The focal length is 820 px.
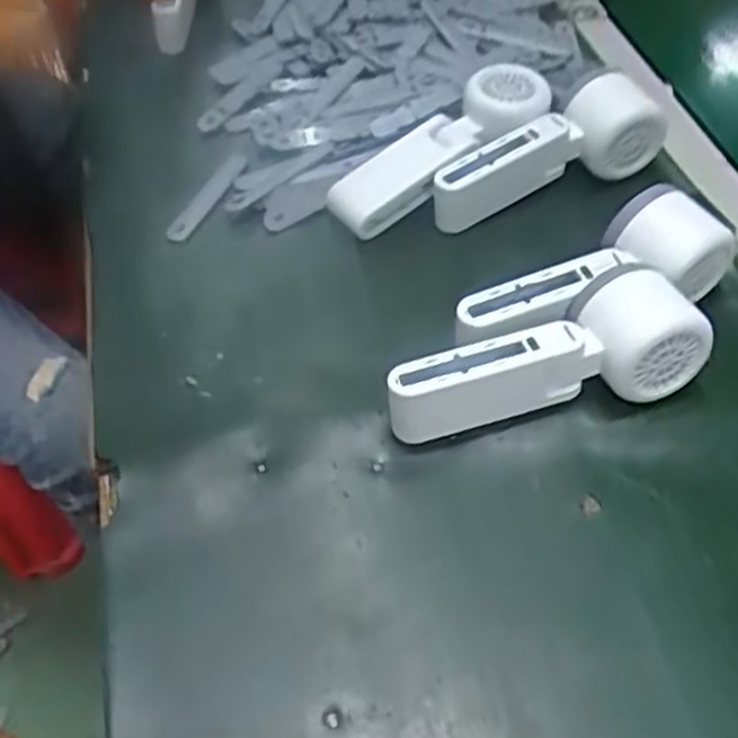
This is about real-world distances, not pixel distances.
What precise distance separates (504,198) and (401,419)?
0.208m

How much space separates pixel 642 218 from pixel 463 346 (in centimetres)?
14.4

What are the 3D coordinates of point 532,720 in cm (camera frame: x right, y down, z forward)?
(6.9, 14.8, 34.5)

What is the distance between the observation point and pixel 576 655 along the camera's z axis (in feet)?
1.184

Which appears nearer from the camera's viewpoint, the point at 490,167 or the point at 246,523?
the point at 246,523

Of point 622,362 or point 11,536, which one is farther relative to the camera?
point 11,536

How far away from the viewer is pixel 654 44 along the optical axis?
77.9cm

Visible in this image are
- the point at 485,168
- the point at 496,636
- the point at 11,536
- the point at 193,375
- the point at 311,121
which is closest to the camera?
the point at 496,636

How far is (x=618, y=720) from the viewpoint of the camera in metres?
0.345

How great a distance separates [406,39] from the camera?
2.234 feet

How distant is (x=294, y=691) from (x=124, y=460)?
0.148m

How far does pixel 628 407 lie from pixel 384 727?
0.210 meters

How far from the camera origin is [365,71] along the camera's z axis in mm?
652

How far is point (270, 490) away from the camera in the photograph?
1.366 ft

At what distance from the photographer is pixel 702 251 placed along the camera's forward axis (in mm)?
458

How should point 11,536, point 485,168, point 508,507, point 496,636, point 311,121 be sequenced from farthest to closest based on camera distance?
point 11,536, point 311,121, point 485,168, point 508,507, point 496,636

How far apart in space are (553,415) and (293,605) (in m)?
0.170

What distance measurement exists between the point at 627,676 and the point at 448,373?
0.520 feet

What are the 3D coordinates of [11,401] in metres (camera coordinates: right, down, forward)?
(-0.302, 0.028, 0.694)

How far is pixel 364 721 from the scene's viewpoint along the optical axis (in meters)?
0.348

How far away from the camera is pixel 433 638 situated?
1.226 ft

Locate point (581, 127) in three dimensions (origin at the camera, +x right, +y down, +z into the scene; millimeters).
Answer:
(143, -161, 554)

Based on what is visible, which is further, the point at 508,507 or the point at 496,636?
the point at 508,507
